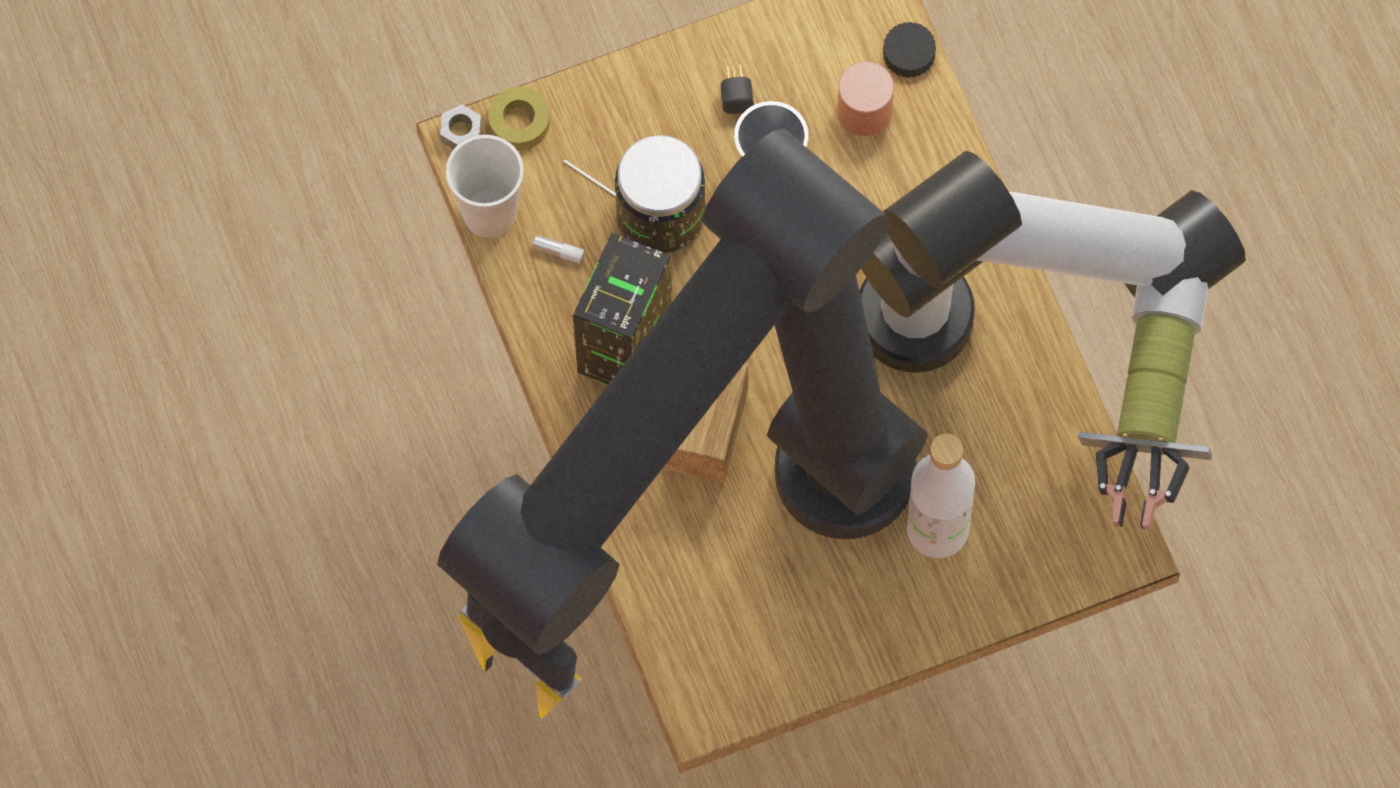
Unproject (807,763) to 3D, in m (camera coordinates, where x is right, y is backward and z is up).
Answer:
(0.116, -5.576, -0.397)

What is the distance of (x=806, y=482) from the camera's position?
5007 mm

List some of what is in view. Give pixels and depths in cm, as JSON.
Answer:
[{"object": "bottle", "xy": [941, 499], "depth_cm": 487.3}, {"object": "battery", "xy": [558, 249], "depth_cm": 511.5}]

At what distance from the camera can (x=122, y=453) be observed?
5704 mm

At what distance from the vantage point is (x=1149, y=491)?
193.17 inches

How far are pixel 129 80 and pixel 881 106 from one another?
3.650 ft

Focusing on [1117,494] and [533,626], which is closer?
[533,626]

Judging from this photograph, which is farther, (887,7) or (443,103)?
(443,103)

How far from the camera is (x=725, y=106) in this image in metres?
5.157

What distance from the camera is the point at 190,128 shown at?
19.151 feet

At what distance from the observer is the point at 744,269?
13.922ft

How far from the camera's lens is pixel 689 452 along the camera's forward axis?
498.4cm

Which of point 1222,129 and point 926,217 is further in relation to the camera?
point 1222,129

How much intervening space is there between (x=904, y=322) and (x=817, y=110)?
0.276 m

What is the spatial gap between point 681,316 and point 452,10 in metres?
1.679

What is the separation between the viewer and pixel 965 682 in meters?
5.607

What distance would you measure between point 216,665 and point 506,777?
0.340m

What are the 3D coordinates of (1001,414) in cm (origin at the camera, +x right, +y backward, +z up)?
(29.5, -506.7, -2.0)
